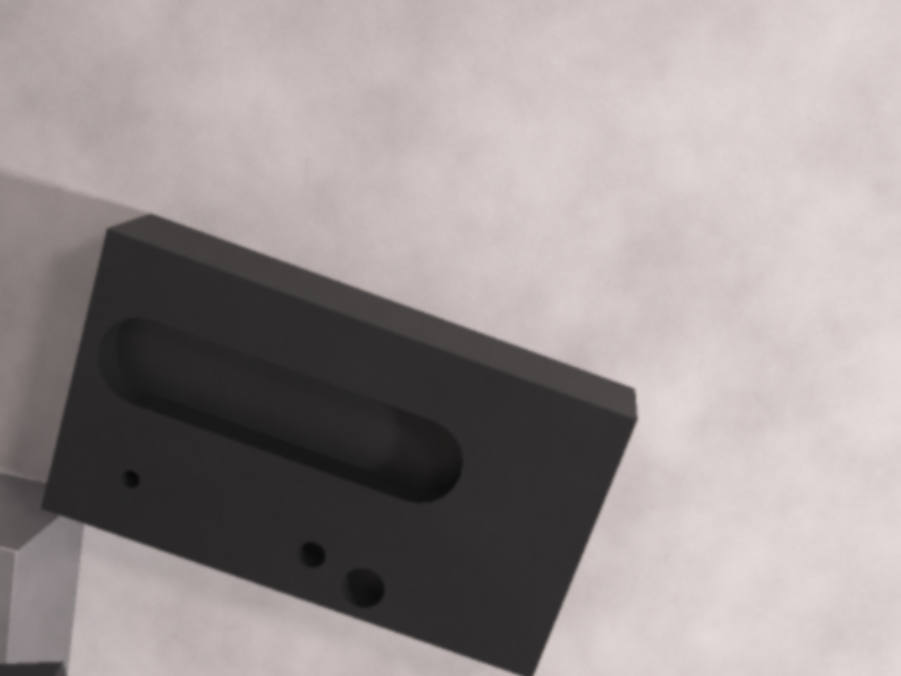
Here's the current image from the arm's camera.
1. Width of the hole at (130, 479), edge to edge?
0.3 in
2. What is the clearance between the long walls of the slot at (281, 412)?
1.4 in
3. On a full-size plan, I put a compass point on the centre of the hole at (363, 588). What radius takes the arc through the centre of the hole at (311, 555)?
1.0 in
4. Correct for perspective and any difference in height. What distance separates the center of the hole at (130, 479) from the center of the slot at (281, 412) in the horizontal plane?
2.7 in
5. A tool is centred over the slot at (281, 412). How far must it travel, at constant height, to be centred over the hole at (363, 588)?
3.1 in
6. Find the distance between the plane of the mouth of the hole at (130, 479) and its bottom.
0.3 in
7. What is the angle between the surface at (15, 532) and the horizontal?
90 degrees
